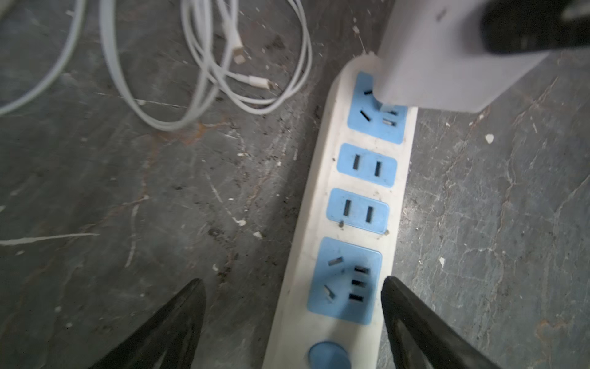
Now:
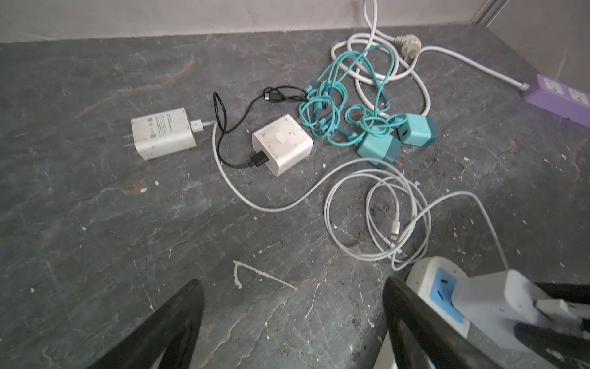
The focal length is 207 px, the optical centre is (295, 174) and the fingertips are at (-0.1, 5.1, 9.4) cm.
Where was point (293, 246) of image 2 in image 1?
[65, 171]
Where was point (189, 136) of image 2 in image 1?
out of view
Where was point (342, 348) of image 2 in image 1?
[201, 275]
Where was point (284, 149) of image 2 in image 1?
out of view
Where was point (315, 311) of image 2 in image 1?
[141, 250]
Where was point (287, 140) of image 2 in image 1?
out of view
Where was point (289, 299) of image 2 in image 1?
[87, 255]
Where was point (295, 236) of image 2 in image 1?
[64, 151]
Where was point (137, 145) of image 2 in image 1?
out of view
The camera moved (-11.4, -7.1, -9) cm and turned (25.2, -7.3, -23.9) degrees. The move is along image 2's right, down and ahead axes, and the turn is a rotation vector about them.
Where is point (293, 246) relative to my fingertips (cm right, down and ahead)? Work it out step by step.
Same point in image 1: (65, 171)
Lens distortion: small
With the camera's turn undone = (65, 171) rotated by (-25.2, 7.3, 23.9) degrees = (118, 178)
Shift in x = 118 - 293 = -175 px
Pixels from centre = 118 - 295 = -177 px
Depth = (focal length * move right - pixels from centre * move ahead) / shift = (207 * (-11.4) - (-177) * (-9)) / (-175) = (-2359.8 - 1593) / (-175) = -3952.8 / (-175) = 22.6 cm
Right of the camera ~ -0.2 cm
Down from the camera ~ 7.4 cm
Offset = (right, down, depth) - fingertips = (-0.2, 7.4, 22.6) - (-0.1, 5.1, 9.4) = (-0.1, 2.3, 13.2) cm
Would closing now pinch that exact spot? no
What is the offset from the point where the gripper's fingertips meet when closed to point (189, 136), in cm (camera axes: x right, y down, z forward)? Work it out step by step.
Same point in image 1: out of view, so can't triangulate
Depth ~ 24.3 cm
Right of the camera ~ -12.4 cm
Down from the camera ~ -4.2 cm
Offset = (right, down, depth) - fingertips = (-12.4, -4.2, 24.3) - (-0.1, 5.1, 9.4) = (-12.3, -9.3, 14.9) cm
Would closing now pinch that exact spot? no
